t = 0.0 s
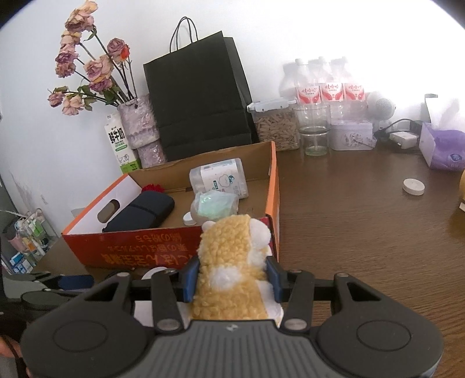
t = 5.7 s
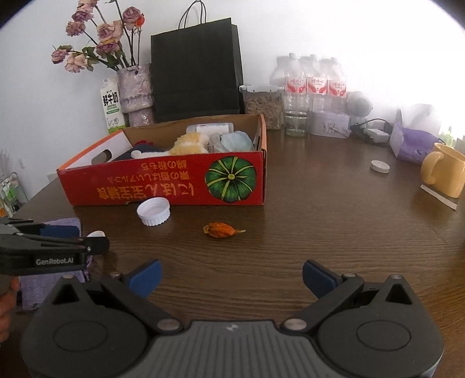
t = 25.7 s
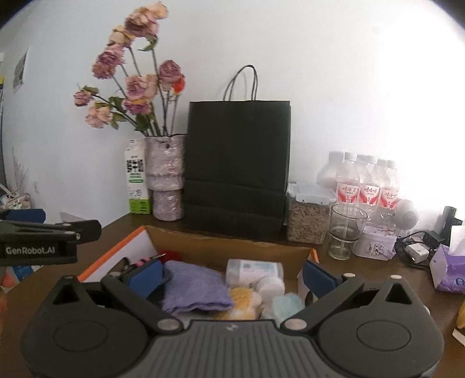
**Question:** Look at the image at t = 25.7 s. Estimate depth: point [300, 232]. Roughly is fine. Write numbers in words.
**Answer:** Fifty centimetres.

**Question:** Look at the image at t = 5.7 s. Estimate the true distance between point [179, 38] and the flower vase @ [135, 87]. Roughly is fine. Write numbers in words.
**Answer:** Twenty centimetres.

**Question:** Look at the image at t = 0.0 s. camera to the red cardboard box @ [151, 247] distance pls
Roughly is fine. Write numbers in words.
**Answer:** Twenty-two centimetres.

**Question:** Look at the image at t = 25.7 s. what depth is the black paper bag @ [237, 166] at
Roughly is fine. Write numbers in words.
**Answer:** Forty-nine centimetres.

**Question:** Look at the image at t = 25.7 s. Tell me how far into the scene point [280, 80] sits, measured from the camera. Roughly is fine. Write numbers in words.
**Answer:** Forty-eight centimetres.

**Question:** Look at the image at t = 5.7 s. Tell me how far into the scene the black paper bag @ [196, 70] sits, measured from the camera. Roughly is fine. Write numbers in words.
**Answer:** Forty-nine centimetres.

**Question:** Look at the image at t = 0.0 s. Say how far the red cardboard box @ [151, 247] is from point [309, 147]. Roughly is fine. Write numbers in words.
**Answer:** Thirty-eight centimetres.

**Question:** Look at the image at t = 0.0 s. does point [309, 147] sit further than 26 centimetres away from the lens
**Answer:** Yes.

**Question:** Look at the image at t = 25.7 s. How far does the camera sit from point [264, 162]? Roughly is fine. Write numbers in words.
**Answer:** Forty-six centimetres.

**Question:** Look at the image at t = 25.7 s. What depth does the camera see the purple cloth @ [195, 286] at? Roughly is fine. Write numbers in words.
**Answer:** Twenty-six centimetres.

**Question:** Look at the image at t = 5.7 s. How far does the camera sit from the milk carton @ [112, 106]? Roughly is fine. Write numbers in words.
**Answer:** Fifty-nine centimetres.

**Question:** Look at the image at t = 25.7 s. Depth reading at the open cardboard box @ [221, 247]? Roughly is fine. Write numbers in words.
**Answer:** Thirty-eight centimetres.

